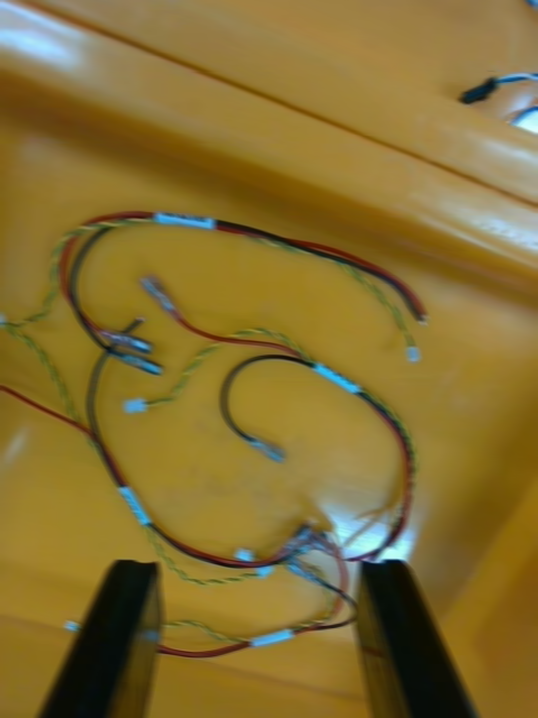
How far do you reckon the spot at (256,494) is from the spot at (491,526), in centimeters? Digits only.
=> 12.8
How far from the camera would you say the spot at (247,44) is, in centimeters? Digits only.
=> 10.4
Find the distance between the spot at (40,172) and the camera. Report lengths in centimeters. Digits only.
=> 17.0
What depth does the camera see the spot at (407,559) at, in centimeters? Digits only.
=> 24.1
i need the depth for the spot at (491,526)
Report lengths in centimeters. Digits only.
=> 23.4
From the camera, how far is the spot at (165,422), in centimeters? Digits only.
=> 20.9
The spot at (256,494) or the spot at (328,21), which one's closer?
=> spot at (328,21)
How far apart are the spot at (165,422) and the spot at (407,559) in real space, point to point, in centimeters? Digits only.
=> 15.2
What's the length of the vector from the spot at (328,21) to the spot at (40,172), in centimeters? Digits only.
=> 12.0
